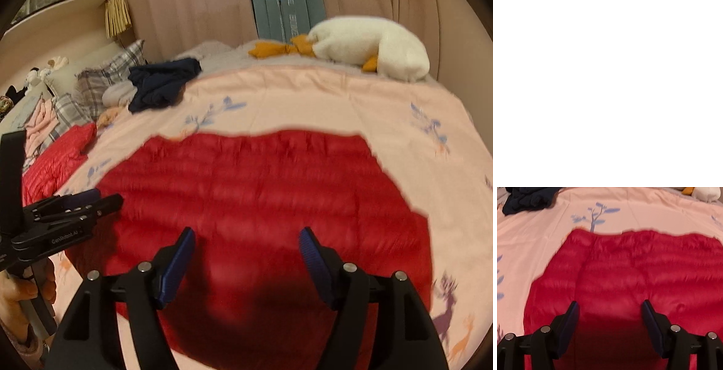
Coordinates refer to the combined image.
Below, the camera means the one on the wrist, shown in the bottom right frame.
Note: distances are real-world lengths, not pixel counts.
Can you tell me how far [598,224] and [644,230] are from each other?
7.78 inches

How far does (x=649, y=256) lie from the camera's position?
0.16m

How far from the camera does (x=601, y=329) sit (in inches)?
4.72

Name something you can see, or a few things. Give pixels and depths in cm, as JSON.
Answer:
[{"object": "crumpled navy garment", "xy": [535, 189], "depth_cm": 37.1}, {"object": "red quilted puffer jacket", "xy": [645, 267], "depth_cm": 14.9}, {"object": "pink bed cover", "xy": [634, 202], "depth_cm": 47.5}]

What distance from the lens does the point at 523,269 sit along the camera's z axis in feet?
0.80

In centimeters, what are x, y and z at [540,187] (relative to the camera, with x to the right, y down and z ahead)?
(-27.6, -34.9, 37.9)

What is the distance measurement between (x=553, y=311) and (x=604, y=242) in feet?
0.41

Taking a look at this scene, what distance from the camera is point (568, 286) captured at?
14.2 cm

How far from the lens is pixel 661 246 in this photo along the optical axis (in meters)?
0.17

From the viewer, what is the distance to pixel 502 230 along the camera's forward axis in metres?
0.34

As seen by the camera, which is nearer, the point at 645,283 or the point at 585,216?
the point at 645,283

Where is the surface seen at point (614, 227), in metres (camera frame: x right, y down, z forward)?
(0.011, -0.139, 0.347)

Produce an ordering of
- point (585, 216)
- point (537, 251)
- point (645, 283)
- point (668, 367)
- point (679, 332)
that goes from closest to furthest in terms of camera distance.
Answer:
point (668, 367)
point (679, 332)
point (645, 283)
point (537, 251)
point (585, 216)

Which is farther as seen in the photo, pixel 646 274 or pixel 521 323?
pixel 521 323

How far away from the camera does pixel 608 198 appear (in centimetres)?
46.8

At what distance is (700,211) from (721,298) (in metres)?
0.59

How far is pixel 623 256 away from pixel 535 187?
19.35 inches

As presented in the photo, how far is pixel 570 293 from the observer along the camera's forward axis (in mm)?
137
